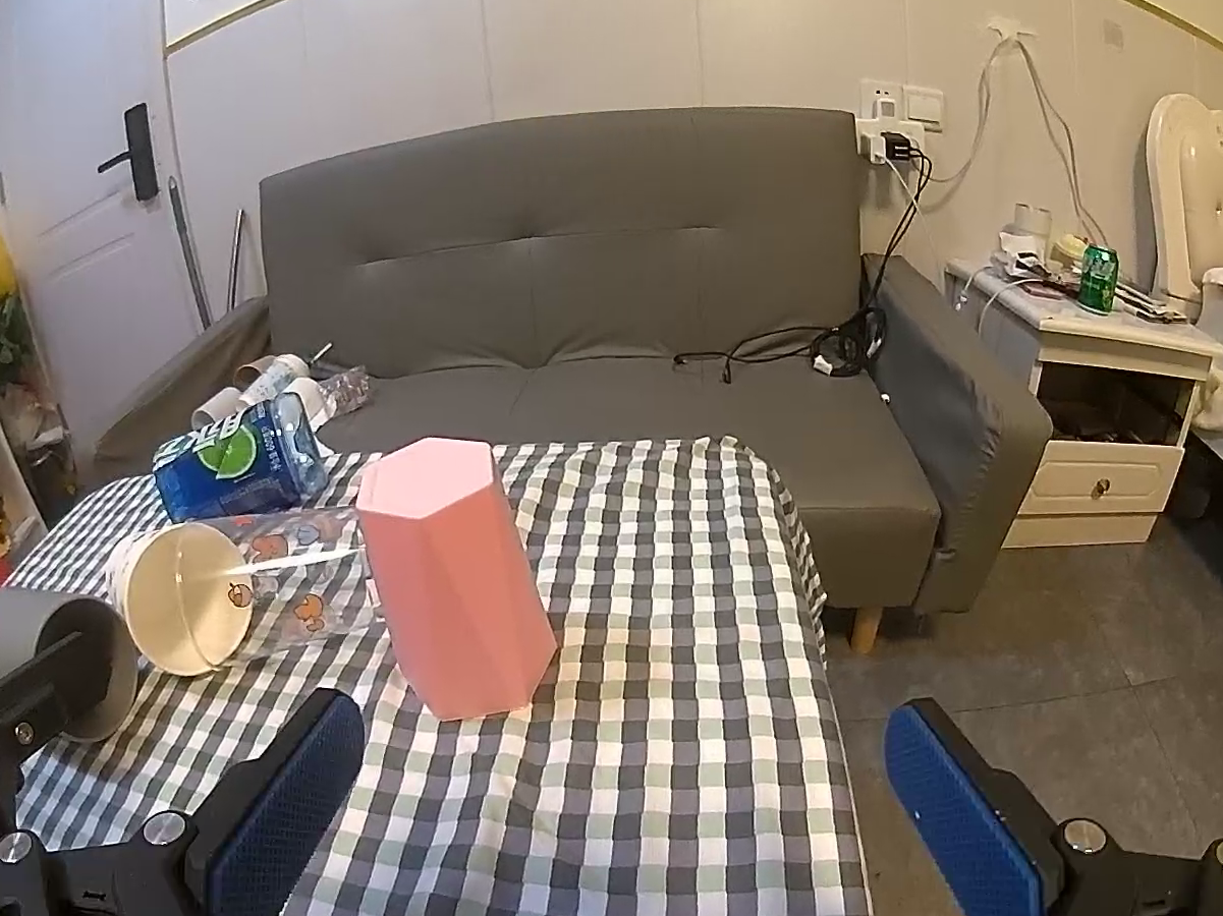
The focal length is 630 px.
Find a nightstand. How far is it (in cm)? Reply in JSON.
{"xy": [1133, 385], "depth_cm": 98.8}
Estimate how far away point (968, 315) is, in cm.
100.7
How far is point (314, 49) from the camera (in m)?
0.90
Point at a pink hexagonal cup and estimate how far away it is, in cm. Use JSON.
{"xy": [465, 620], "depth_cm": 21.3}
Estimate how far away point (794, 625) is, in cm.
26.8
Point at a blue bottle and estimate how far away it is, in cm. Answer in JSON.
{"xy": [257, 459], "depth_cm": 34.0}
